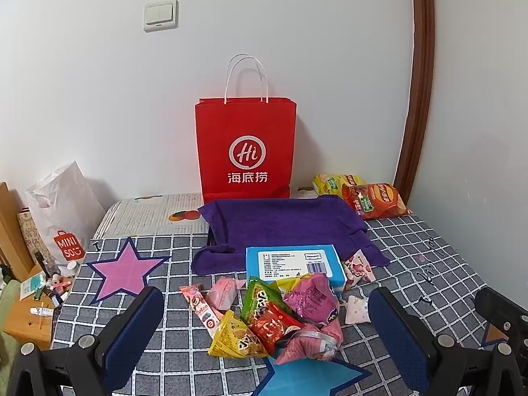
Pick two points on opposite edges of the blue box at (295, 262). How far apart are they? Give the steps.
Actual size ≈ 16.0 cm
Edges: (245, 255), (342, 269)
Apparent size = √((342 - 245)² + (269 - 255)²) = 98 px
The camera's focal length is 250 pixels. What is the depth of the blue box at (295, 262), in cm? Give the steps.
Distance from the camera = focal length · actual size / apparent size = 250 · 16.0 / 98 = 40.8 cm
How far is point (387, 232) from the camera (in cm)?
55.9
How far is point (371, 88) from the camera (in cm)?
63.1
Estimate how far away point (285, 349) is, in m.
0.291
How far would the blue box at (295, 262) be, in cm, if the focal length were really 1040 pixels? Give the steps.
Distance from the camera = focal length · actual size / apparent size = 1040 · 16.0 / 98 = 169.8 cm
